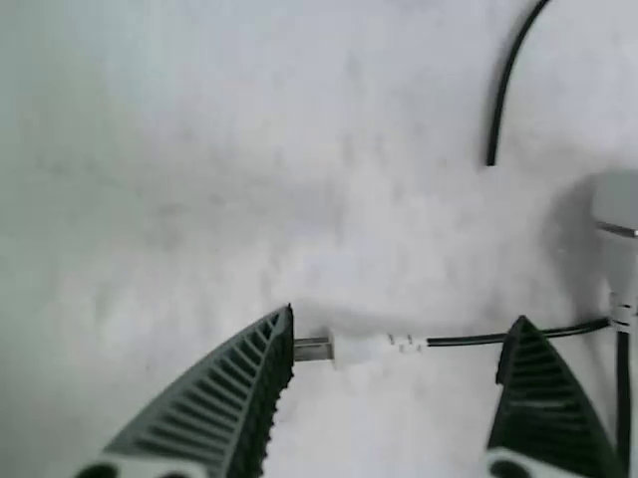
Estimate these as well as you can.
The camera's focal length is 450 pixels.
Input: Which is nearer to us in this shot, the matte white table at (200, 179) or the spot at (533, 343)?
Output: spot at (533, 343)
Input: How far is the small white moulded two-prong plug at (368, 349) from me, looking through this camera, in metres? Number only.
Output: 0.178
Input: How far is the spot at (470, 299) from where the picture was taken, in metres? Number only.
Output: 0.184
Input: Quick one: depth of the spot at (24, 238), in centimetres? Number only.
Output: 18.2
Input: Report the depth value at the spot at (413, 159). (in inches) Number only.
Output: 7.1
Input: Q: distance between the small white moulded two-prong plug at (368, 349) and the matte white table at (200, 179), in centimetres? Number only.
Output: 9.5
